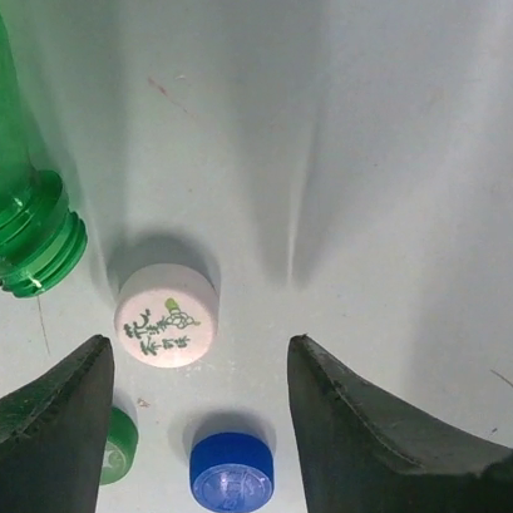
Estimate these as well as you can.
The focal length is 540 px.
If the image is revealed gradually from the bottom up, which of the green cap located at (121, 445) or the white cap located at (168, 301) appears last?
the white cap

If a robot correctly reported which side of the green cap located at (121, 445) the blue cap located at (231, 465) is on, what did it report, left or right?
right

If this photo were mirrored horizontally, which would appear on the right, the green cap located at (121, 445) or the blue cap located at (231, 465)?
the green cap

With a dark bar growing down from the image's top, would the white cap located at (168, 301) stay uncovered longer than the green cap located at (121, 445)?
no

